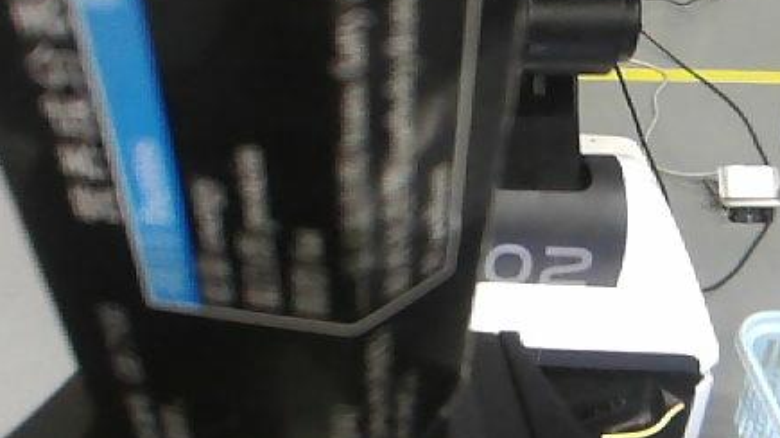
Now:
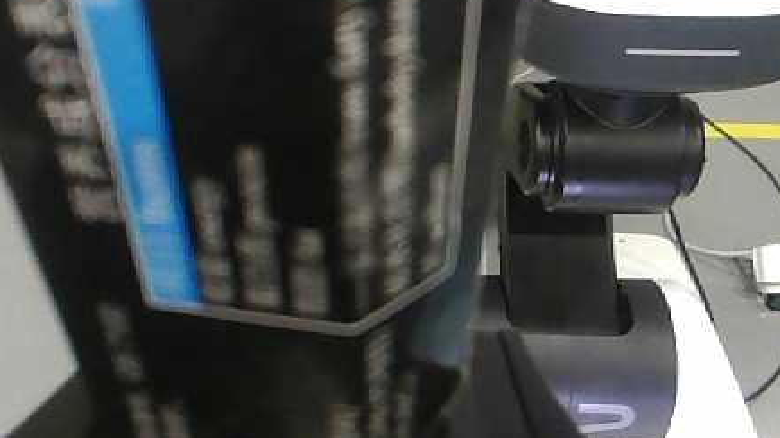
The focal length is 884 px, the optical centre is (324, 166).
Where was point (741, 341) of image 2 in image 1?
[704, 246]
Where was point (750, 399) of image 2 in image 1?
[707, 290]
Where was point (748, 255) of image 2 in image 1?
[715, 175]
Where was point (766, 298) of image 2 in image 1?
[729, 212]
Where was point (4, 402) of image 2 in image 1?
hidden
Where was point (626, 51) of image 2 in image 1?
out of view
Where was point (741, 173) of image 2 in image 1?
[713, 112]
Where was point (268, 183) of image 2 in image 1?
moved
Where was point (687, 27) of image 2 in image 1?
out of view
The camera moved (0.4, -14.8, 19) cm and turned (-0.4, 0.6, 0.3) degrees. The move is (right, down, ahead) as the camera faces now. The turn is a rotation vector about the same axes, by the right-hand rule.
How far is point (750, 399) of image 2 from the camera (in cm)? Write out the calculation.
Same point in image 1: (707, 290)
Lens distortion: small
Corrected for the turn = (707, 290) rotated by (0.4, -0.6, -0.3) degrees = (696, 281)
Disparity in y = 281 - 399 = -118 px
Pixels from centre = 281 - 166 = 115 px
Depth = (focal length * move down - pixels from centre * move ahead) / disparity = (884 * (-14.8) - 115 * 19) / (-118) = (-13083.2 - 2185) / (-118) = -15268.2 / (-118) = 129.4 cm
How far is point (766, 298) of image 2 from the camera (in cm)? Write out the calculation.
Same point in image 1: (729, 212)
Lens distortion: small
Corrected for the turn = (729, 212) rotated by (0.4, -0.6, -0.3) degrees = (718, 204)
Disparity in y = 204 - 298 = -94 px
Pixels from centre = 204 - 166 = 38 px
Depth = (focal length * move down - pixels from centre * move ahead) / disparity = (884 * (-14.8) - 38 * 19) / (-94) = (-13083.2 - 722) / (-94) = -13805.2 / (-94) = 146.9 cm
